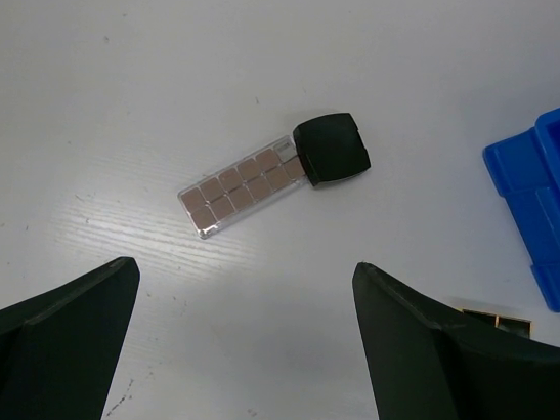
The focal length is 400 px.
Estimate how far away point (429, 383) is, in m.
0.08
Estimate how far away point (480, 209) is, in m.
0.42
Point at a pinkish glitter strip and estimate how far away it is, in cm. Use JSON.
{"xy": [240, 184], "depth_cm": 39.5}
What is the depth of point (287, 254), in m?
0.40
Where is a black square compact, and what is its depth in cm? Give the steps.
Pixel: (333, 149)
Edge pixels: (318, 117), (342, 179)
Apparent size = sqrt((342 - 318)**2 + (179 - 117)**2) = 66 px
Actual size ~ 6.5 cm
Depth = focal length * actual size / apparent size = 400 * 6.5 / 66 = 39.4 cm
